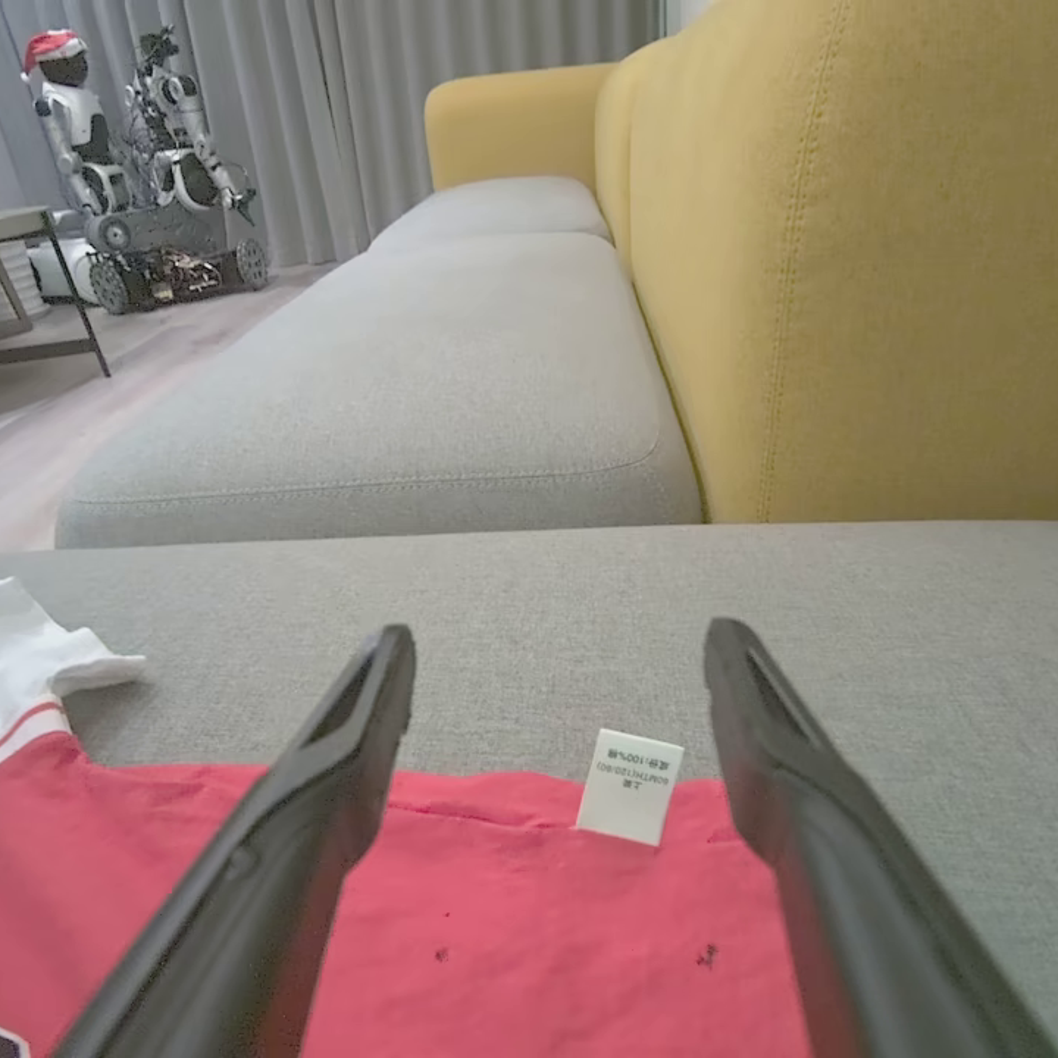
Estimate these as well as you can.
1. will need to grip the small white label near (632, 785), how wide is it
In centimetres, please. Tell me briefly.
The breadth of the small white label near (632, 785) is about 2.6 centimetres.
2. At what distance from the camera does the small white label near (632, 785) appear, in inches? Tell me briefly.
The camera sees the small white label near (632, 785) at a depth of 8.6 inches.
